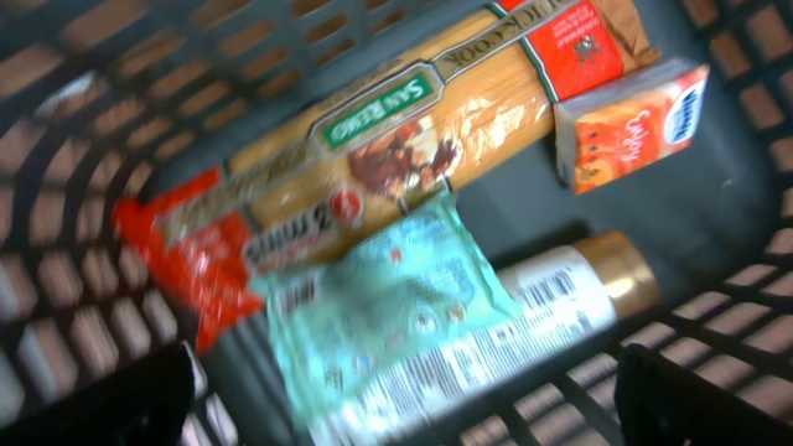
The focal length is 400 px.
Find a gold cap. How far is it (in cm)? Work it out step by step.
Location: (615, 259)
Endpoints: (600, 237), (645, 310)
Size in the image = sqrt((645 - 600)^2 + (310 - 237)^2) = 86 px
Actual size: about 4.5 cm
Distance from the camera = focal length * actual size / size in the image = 400 * 4.5 / 86 = 20.9 cm
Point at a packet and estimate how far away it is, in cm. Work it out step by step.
Location: (364, 310)
Endpoints: (275, 353), (477, 247)
Size in the image = sqrt((477 - 275)^2 + (353 - 247)^2) = 228 px
Actual size: about 12.0 cm
Distance from the camera = focal length * actual size / size in the image = 400 * 12.0 / 228 = 21.1 cm
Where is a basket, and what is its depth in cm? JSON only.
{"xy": [205, 68], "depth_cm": 18.3}
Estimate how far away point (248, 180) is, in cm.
21.9
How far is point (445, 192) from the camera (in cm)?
23.2
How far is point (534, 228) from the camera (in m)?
0.256
